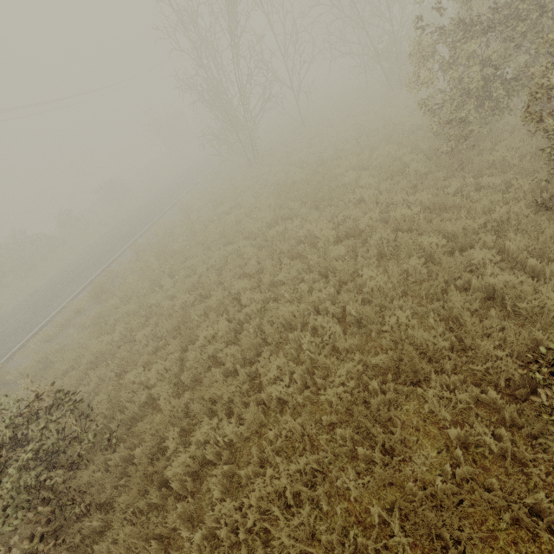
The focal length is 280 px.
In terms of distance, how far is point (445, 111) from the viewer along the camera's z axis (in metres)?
7.44

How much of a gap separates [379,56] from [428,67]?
13126mm

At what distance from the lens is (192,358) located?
6.25 metres

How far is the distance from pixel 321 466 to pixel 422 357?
7.62 ft

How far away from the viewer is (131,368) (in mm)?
7184

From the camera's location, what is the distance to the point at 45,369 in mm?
9609

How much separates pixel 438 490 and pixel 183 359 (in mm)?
5727

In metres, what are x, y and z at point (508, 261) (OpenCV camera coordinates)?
(4.39, -0.29, 5.25)

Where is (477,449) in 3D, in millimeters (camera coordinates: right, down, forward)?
(2491, 2147, 3443)

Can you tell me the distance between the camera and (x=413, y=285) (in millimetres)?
5801

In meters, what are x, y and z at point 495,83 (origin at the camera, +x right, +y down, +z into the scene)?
(5.34, -4.73, 6.77)

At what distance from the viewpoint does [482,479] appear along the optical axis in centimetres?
323

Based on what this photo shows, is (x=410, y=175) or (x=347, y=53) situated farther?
(x=347, y=53)

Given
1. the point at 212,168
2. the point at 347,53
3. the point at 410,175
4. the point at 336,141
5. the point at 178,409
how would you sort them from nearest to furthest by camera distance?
the point at 178,409, the point at 410,175, the point at 336,141, the point at 347,53, the point at 212,168

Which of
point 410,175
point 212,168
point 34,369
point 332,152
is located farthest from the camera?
point 212,168

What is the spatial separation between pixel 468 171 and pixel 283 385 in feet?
24.9

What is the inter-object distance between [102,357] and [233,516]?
264 inches

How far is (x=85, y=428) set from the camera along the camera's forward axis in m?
6.19

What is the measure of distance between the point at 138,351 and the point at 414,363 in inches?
283

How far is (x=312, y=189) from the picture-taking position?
1088cm

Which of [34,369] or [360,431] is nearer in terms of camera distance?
[360,431]

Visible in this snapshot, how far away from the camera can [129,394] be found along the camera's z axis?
6.21 meters

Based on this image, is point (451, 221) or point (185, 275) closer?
point (451, 221)
